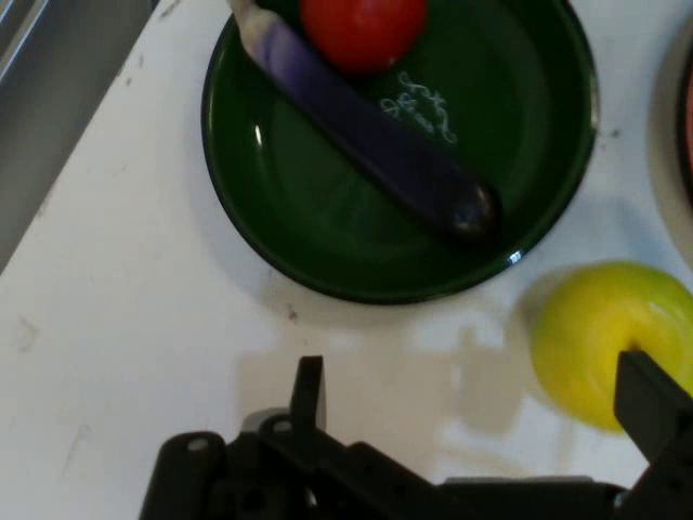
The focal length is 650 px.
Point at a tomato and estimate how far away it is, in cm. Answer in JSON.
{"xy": [362, 37], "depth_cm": 36.4}
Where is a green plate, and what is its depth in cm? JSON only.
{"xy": [496, 83], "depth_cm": 39.2}
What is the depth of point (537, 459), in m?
0.363
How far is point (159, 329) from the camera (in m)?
0.415
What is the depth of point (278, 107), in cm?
41.5
